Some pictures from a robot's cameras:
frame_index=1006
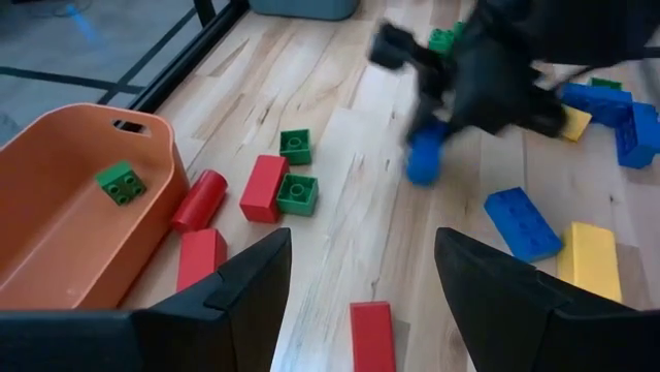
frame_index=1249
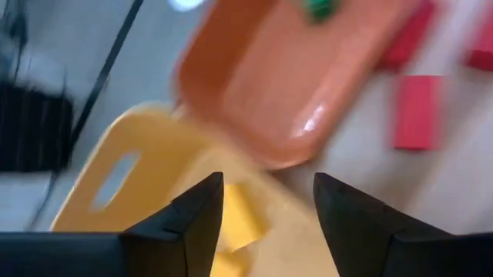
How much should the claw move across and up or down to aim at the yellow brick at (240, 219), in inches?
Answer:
0.7 left, 3.8 down
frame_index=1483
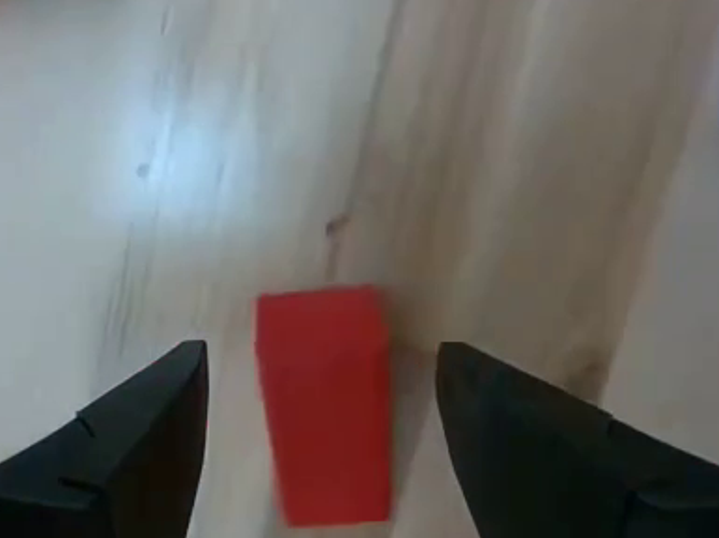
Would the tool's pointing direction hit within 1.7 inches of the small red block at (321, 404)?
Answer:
yep
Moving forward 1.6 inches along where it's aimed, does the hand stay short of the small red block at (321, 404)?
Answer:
nope
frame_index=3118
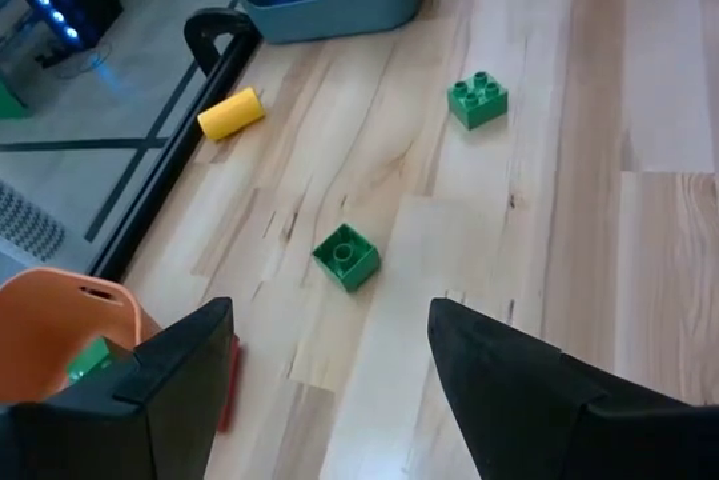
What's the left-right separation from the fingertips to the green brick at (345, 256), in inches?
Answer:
0.9 right
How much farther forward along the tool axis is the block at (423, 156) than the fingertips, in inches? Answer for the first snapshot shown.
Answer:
8.4
